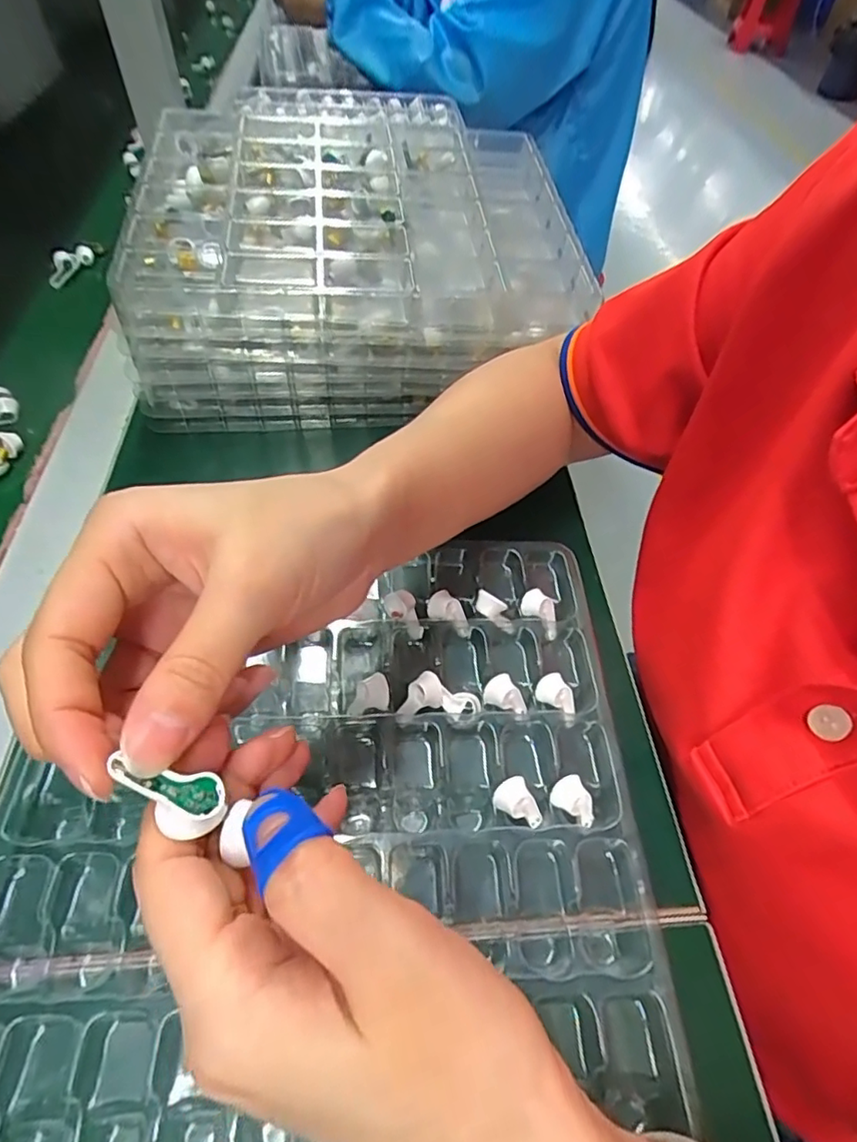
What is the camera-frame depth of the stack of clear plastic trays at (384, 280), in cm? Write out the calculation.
Edges: (109, 289), (602, 292)
Physical size parallel to the image plane ≈ 38.4 cm
Size in pixels = √((602 - 109)² + (292 - 289)²) = 493 px
Focal length ≈ 580 px
Depth = focal length × physical size / size in pixels = 580 × 38.4 / 493 = 45.2 cm
